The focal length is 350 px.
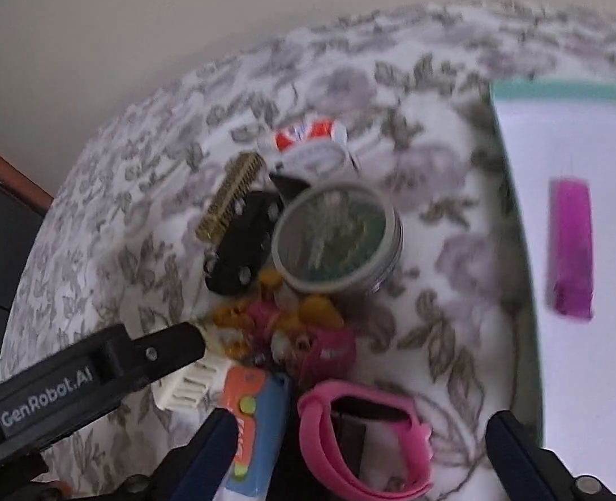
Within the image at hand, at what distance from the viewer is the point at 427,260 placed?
0.587ft

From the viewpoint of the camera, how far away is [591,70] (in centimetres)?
18.8

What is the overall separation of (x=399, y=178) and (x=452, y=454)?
6.43 inches

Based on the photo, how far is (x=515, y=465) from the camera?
69 millimetres

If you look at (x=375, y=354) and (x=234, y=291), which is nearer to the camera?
(x=375, y=354)

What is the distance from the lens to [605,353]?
111mm

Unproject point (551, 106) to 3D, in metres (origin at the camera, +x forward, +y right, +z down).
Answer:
(0.176, 0.153, -0.105)

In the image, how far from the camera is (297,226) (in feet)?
0.630

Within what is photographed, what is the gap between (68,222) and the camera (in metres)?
0.502

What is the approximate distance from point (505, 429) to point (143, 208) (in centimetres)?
37.9

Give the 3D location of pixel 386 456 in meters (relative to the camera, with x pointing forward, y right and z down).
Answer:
(0.140, 0.035, 0.096)

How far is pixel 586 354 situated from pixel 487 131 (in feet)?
0.504

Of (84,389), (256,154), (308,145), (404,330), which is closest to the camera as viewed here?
(84,389)

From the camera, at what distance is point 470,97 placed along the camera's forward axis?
22.1cm

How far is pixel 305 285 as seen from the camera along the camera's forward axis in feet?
0.548

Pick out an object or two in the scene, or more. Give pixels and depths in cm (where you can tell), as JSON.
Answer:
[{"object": "round tin", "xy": [335, 239], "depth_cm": 18.0}, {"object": "purple bar", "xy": [571, 247], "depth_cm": 13.5}, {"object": "tray", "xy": [607, 92], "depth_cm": 14.9}, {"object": "pink band", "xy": [364, 443]}]

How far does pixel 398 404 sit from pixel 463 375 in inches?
1.44
